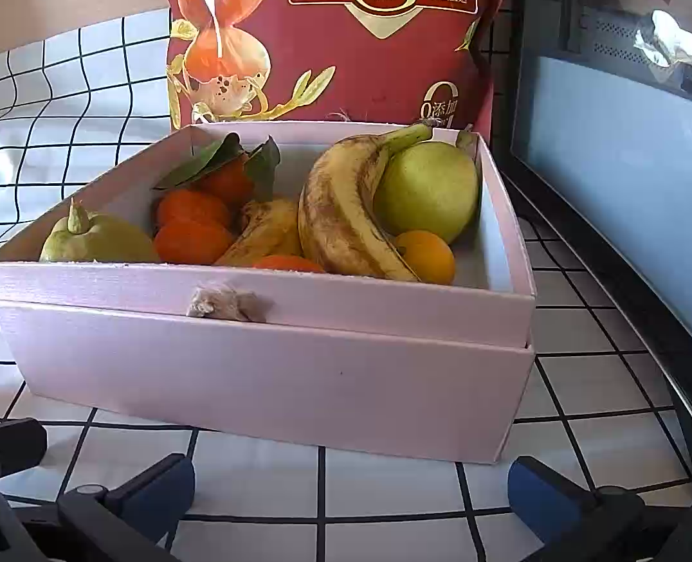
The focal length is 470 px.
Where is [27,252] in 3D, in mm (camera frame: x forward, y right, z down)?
(164, -130, -16)

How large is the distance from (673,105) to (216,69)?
281mm

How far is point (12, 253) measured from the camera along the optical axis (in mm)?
157

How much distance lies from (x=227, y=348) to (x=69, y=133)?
13.92 inches

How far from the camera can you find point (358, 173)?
0.749 ft

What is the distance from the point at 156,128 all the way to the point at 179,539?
375 mm

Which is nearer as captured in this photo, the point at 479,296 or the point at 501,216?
the point at 479,296

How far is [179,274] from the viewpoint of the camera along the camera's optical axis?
0.436 feet

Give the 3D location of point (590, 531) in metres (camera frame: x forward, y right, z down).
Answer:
(0.067, 0.043, 0.042)

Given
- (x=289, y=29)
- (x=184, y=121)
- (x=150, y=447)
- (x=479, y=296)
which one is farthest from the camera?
(x=184, y=121)

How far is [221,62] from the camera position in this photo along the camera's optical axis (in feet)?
0.994

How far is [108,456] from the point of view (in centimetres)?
14.9

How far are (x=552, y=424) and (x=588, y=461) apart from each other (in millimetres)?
21

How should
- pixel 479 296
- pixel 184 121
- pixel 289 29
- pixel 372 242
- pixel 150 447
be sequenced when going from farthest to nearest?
pixel 184 121 > pixel 289 29 > pixel 372 242 > pixel 150 447 > pixel 479 296

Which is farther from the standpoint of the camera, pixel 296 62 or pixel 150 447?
pixel 296 62

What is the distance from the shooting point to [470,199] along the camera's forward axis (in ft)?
0.831

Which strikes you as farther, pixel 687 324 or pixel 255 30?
pixel 255 30

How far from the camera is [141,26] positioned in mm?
370

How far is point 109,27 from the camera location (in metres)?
0.367

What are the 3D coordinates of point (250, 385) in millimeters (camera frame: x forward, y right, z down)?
(147, -30, 33)

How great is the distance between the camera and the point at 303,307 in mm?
132

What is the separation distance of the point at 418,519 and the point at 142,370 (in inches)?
4.09

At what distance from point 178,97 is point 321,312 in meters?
0.299
